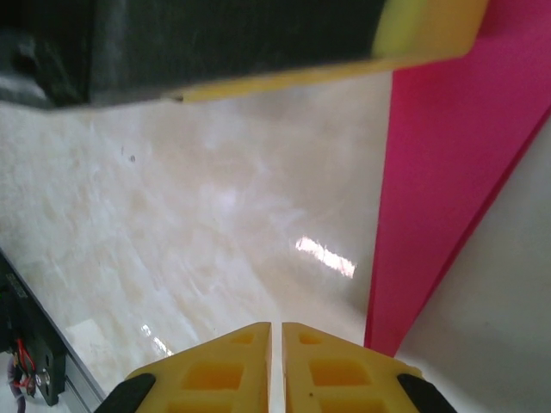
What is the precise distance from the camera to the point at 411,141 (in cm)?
8.5

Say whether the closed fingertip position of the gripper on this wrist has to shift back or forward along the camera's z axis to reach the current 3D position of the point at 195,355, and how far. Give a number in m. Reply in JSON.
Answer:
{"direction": "back", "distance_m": 0.022}

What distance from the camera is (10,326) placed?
306 mm

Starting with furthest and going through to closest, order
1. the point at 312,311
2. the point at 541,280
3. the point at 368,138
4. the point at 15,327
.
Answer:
the point at 15,327, the point at 312,311, the point at 368,138, the point at 541,280

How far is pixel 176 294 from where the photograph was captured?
0.530 feet

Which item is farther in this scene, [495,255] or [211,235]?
[211,235]

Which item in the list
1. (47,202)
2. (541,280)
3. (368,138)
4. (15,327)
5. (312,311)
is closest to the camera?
(541,280)

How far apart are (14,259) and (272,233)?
32.3 cm

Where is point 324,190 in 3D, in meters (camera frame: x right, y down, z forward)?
(0.015, -0.006, 0.105)

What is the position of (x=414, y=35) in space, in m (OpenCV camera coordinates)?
(0.018, -0.023, 0.044)

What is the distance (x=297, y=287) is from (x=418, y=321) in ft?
0.13

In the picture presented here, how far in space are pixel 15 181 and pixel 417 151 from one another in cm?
32.5

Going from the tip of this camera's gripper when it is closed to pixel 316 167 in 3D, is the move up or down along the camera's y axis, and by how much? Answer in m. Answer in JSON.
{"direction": "up", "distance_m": 0.049}

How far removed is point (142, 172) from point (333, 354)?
13.1cm

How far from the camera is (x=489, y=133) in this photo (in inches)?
2.94

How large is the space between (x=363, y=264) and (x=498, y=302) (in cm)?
3.4

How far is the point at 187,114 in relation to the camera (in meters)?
0.14

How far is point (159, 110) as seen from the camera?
14.9cm

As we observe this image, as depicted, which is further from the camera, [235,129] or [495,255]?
[235,129]

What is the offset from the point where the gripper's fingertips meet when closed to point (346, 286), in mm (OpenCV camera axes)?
(21, -12, 11)

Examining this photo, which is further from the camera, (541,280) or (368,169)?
(368,169)

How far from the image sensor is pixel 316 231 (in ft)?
0.36

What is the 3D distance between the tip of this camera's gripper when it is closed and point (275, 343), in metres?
0.04

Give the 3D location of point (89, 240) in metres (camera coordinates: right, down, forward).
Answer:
(-0.118, 0.019, 0.213)

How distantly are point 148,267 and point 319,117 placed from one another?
0.12 m

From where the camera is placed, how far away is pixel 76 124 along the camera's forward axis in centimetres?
20.1

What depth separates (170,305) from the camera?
6.54 inches
